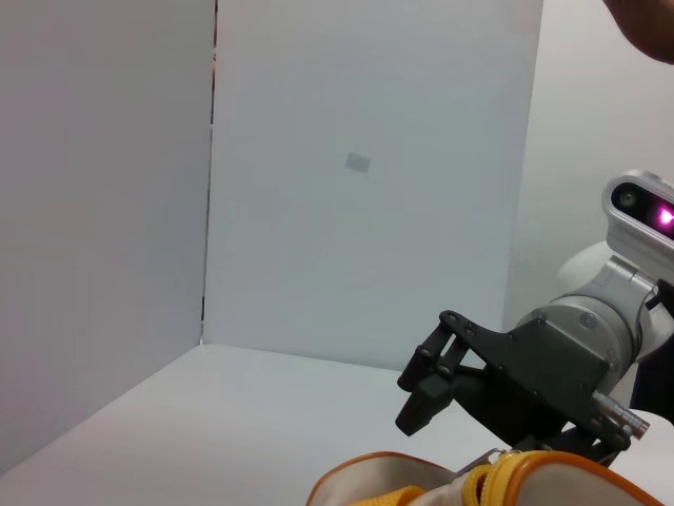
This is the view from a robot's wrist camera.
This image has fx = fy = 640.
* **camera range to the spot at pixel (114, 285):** 67.1 centimetres
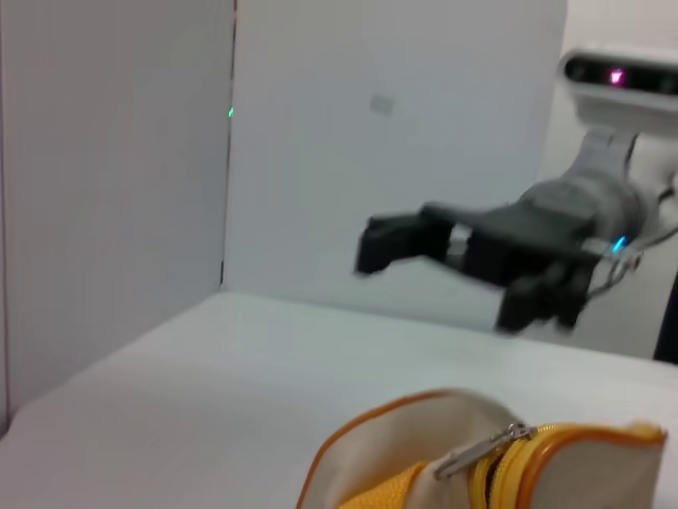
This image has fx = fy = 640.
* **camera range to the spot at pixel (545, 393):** 66.3 centimetres
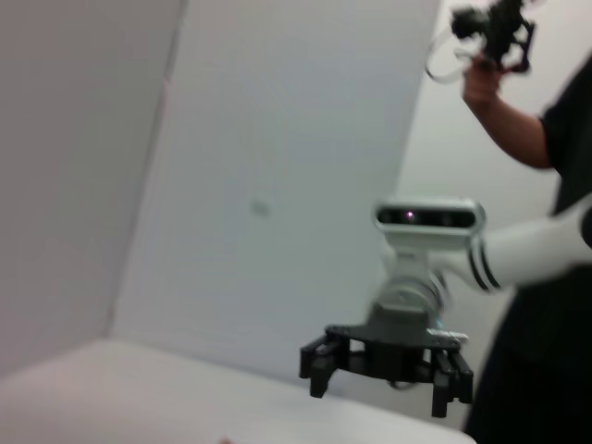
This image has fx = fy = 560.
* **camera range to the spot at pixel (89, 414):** 63.2 centimetres
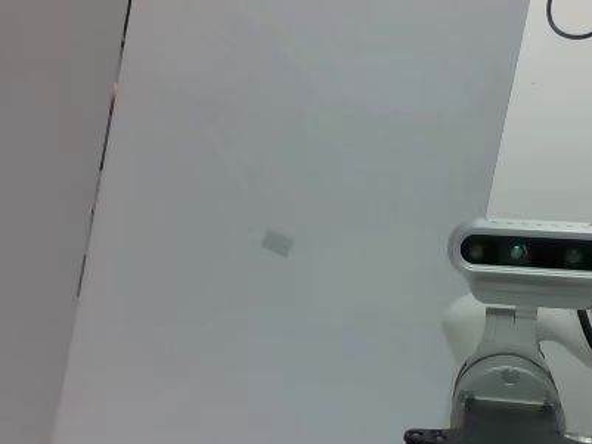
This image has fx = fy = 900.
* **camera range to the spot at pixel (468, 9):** 90.6 centimetres
